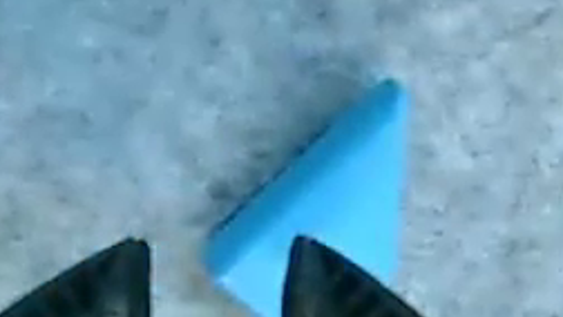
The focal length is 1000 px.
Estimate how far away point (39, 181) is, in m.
0.129
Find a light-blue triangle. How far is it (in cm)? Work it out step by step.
Position in the image: (325, 197)
Opposite edges: (288, 162), (394, 276)
Apparent size = sqrt((394 - 288)^2 + (276 - 162)^2) = 156 px
Real size ≈ 2.1 cm
Depth = focal length * real size / apparent size = 1000 * 2.1 / 156 = 13.5 cm
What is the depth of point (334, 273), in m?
0.115
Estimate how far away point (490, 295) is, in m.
0.148
